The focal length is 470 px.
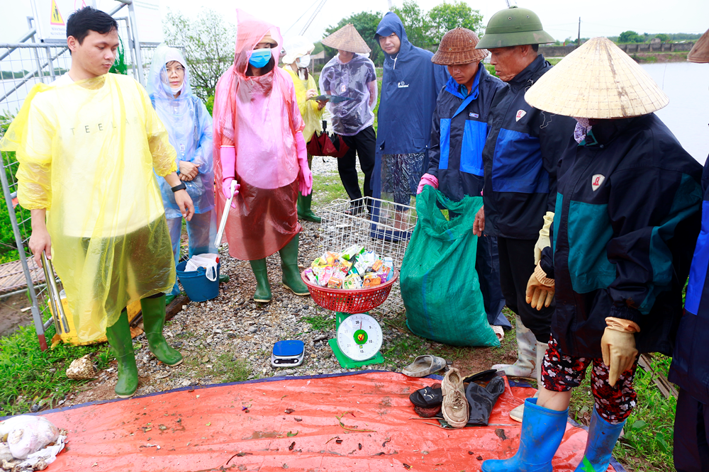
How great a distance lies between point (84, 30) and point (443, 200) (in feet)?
7.10

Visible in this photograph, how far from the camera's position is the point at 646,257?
139cm

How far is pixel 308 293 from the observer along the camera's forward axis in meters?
3.93

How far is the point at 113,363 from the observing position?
122 inches

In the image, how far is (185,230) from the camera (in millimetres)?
5285

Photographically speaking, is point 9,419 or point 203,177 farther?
point 203,177

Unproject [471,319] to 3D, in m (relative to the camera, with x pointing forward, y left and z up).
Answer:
(2.96, -0.74, -0.53)

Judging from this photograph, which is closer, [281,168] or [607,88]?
[607,88]

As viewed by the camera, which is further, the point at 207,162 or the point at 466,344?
the point at 207,162

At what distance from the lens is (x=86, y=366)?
295 cm

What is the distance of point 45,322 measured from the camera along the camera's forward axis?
3.39 metres

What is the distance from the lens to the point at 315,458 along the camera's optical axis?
2.17m

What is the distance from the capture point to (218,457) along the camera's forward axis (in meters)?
2.18

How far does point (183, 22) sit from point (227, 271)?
7.20 m

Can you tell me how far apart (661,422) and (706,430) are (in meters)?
1.29

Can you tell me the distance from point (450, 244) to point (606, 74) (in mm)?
1505

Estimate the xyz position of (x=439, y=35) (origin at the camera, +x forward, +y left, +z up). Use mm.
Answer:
(35406, -6466, 15158)

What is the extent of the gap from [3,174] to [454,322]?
292 cm

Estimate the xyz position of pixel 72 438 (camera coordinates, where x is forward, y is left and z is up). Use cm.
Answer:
(238, 143, -103)

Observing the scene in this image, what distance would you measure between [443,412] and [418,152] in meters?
2.51

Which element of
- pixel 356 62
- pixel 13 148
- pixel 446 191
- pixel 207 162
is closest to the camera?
pixel 13 148

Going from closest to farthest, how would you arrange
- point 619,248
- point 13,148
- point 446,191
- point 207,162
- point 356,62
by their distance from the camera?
1. point 619,248
2. point 13,148
3. point 446,191
4. point 207,162
5. point 356,62

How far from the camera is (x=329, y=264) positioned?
3.00 metres
